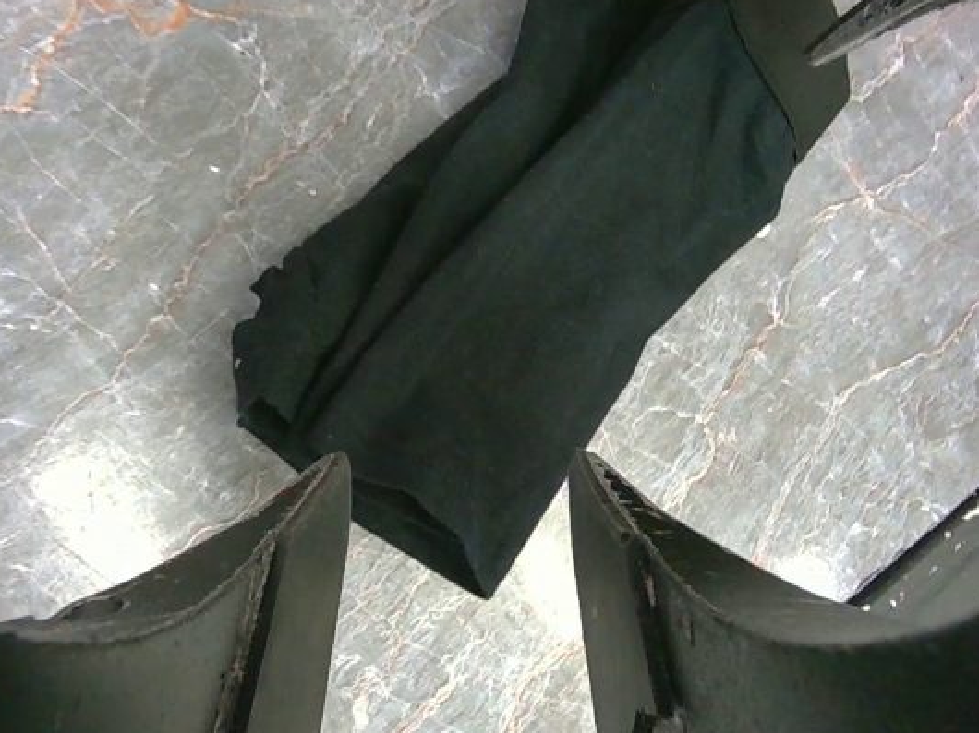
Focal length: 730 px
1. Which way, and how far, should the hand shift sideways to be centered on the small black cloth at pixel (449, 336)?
Something like 0.003 metres left.
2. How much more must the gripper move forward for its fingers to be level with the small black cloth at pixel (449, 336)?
Roughly 0.068 metres.
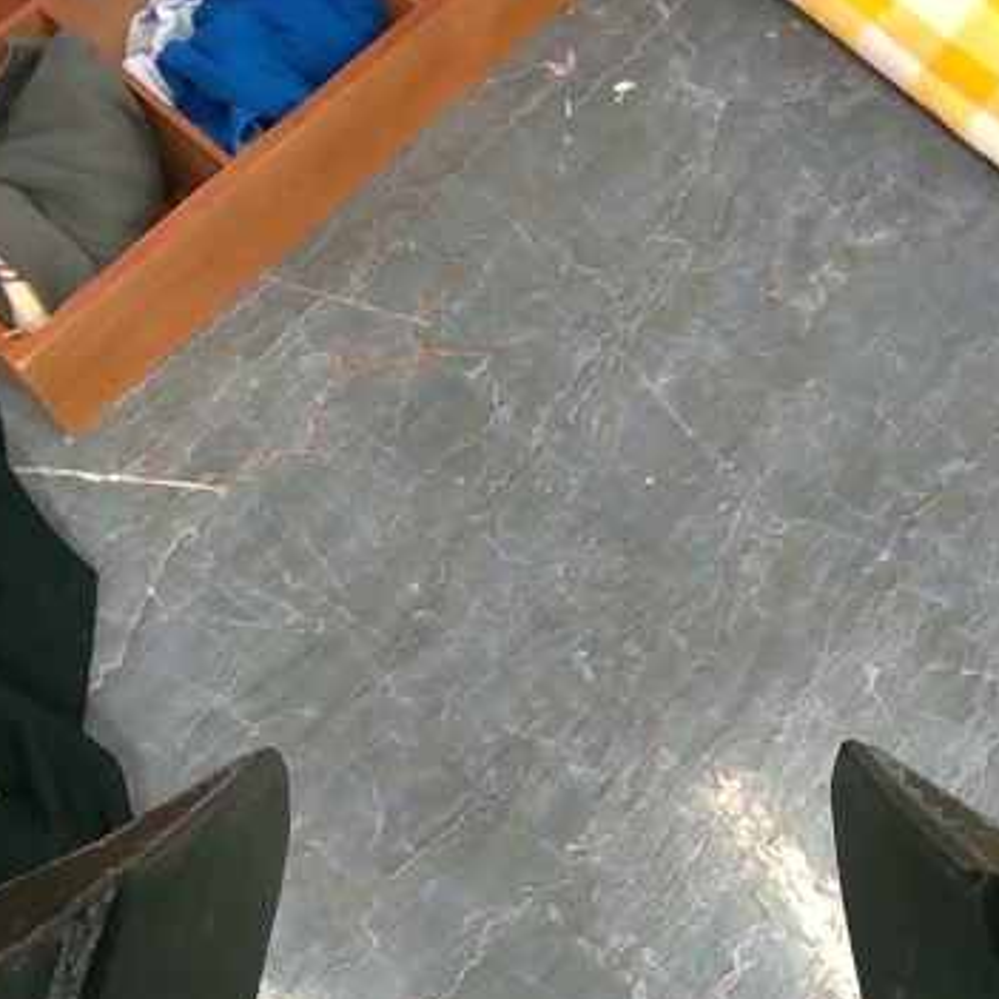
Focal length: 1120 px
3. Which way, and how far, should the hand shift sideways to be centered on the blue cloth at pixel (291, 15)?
Something like 0.084 metres left.
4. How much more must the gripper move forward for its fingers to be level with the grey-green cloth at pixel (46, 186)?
Roughly 0.233 metres.
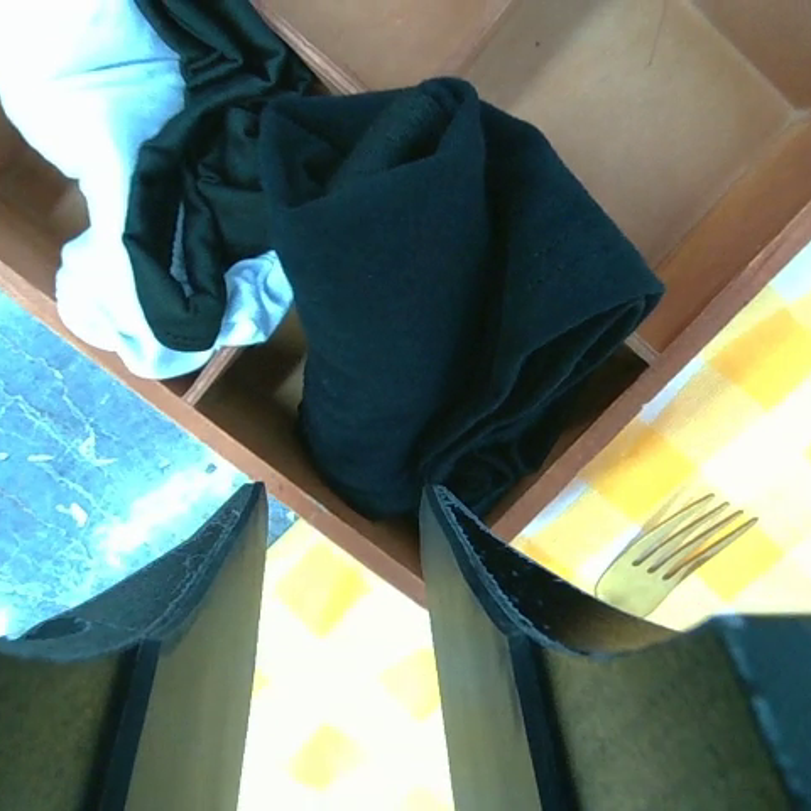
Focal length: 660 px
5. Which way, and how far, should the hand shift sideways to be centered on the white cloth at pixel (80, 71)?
Something like 0.058 metres left.
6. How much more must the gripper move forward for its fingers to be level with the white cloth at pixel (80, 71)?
Roughly 0.071 metres.
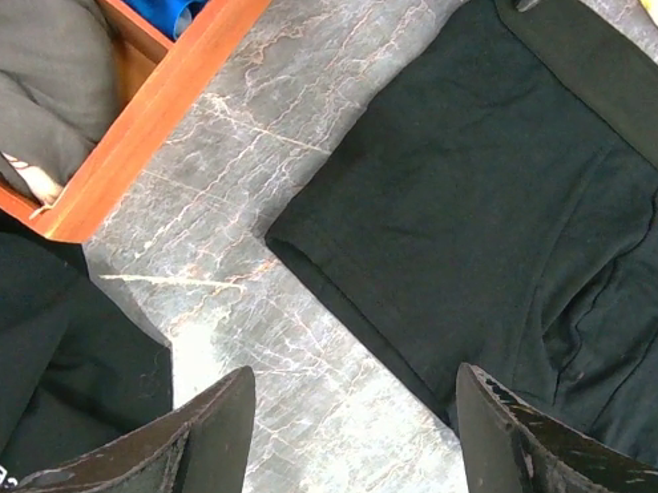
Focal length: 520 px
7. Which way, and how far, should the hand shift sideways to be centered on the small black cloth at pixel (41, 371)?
Something like 0.133 metres left.
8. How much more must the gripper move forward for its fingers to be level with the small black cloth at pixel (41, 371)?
Roughly 0.040 metres.
